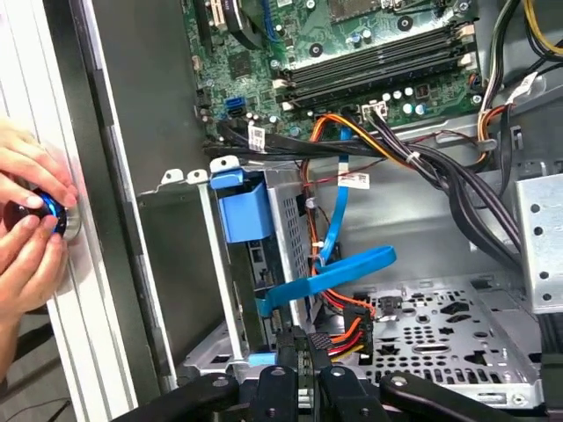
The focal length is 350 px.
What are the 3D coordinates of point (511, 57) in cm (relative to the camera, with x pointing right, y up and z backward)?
(18.3, 12.4, -27.3)

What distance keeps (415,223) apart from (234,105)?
0.20 m

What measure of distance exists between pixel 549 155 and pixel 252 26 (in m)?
0.23

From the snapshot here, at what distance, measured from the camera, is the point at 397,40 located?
0.28 metres

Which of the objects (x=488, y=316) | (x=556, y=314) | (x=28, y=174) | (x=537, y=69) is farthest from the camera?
(x=28, y=174)

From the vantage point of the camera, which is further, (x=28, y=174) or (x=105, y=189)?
(x=28, y=174)

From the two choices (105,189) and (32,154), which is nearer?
(105,189)

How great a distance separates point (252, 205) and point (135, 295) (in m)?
0.09

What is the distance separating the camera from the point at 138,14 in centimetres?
25.4

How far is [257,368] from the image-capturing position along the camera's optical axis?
0.20m

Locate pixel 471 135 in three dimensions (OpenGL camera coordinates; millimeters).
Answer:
(158, 65, -284)

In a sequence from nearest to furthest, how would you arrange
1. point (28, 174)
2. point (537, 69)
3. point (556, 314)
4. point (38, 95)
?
point (556, 314) < point (537, 69) < point (28, 174) < point (38, 95)

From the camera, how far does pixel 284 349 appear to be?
0.14 m

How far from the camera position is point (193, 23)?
33.4 cm

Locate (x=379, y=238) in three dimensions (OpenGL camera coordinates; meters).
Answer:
(0.094, -0.022, -0.329)

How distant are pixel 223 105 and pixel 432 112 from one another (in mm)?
188

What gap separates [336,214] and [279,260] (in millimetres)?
79

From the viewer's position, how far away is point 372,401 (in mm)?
93

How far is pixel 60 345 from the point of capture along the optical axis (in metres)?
0.47

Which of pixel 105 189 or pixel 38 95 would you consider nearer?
pixel 105 189

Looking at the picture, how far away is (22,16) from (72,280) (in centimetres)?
32.6

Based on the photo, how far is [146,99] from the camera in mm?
242

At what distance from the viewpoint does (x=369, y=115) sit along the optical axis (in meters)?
0.27
